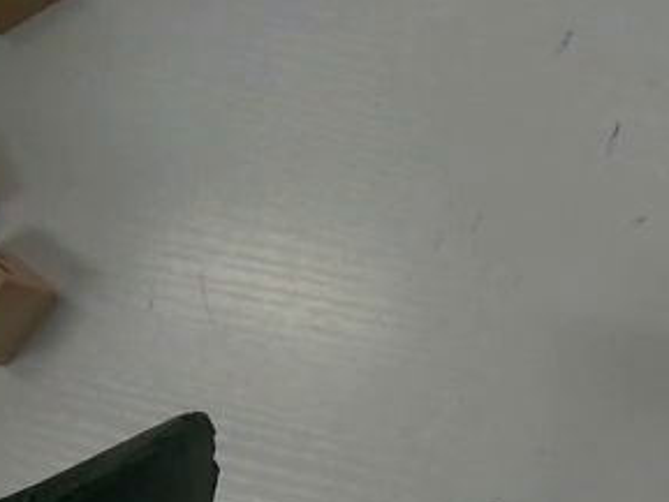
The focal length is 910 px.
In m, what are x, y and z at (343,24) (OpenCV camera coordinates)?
(0.004, -0.075, 0.313)

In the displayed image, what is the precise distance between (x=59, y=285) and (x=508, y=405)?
0.500 ft

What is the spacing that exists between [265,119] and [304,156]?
1.9cm

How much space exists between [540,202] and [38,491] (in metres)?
0.200

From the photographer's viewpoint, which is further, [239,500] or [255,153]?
[255,153]

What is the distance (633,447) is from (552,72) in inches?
4.80

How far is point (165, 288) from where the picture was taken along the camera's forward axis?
308mm

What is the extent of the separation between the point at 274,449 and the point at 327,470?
18 mm

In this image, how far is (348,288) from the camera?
29.3cm

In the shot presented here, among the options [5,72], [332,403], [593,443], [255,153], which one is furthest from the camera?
[5,72]

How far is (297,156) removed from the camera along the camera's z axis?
0.307 meters

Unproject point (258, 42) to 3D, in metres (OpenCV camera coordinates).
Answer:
(-0.024, -0.069, 0.319)

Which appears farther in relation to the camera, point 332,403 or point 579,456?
point 332,403

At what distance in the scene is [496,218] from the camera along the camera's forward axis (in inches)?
11.25

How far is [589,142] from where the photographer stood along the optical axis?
0.929 ft

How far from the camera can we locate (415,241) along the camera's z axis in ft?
0.953

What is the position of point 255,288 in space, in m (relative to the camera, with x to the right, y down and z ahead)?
(-0.024, 0.012, 0.301)

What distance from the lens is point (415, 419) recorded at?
27.8cm

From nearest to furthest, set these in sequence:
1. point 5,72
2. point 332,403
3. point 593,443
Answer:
point 593,443 → point 332,403 → point 5,72

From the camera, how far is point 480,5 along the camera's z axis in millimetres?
302

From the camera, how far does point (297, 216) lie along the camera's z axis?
302 mm

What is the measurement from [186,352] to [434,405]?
0.082m

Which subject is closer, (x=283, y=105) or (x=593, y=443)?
(x=593, y=443)
